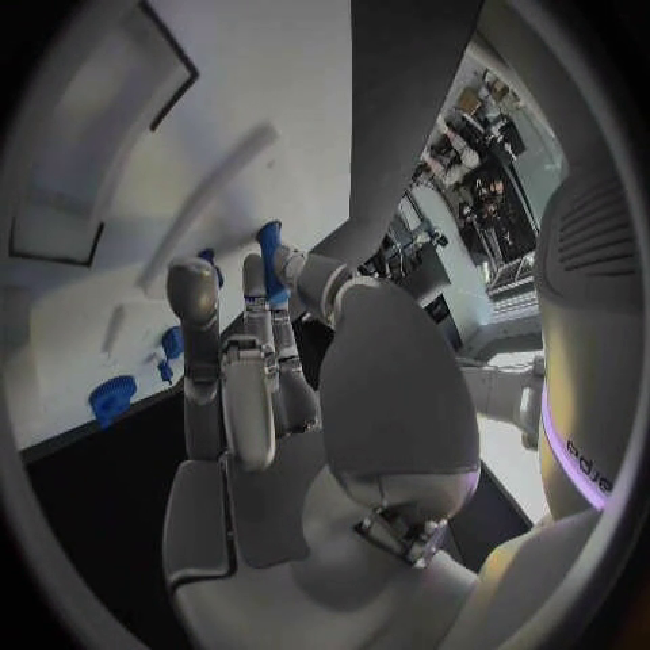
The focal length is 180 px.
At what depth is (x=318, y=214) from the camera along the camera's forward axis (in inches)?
6.73

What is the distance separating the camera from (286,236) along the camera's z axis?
0.533 ft

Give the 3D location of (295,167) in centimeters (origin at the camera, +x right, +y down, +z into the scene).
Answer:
(-1.6, -8.1, 10.1)

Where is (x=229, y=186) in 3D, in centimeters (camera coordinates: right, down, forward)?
(-4.7, -5.7, 7.8)

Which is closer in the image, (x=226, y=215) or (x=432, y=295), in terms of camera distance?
(x=226, y=215)

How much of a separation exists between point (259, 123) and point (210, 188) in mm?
35

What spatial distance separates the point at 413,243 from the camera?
1296 mm

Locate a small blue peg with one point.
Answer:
(270, 256)

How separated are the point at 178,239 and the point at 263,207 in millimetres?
57

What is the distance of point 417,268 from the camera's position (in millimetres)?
1322

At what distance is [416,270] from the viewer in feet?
4.355

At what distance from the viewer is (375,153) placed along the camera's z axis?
0.140 metres

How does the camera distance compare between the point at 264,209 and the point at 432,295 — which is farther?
the point at 432,295

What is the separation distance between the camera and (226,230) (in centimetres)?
10.2

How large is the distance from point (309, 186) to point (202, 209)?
82mm

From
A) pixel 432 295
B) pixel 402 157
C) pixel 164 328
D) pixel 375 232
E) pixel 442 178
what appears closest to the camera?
pixel 164 328

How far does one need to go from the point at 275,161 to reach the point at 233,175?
2.7cm

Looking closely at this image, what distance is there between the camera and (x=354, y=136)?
108 millimetres
